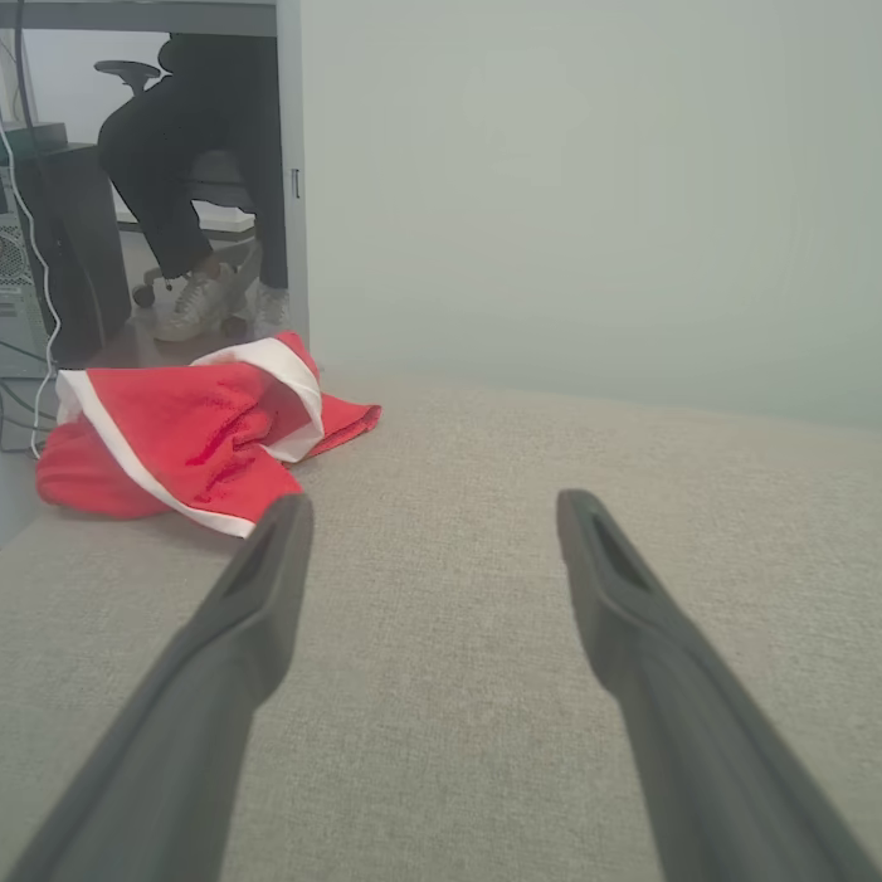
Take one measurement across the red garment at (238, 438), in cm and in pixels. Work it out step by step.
Real size ≈ 23.0 cm
Edge pixels: (36, 474), (379, 414)
Size in the image = √((379 − 36)² + (474 − 414)²) = 348 px
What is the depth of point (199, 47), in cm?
147.2
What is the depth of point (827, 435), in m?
0.503
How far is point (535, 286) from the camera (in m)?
0.837
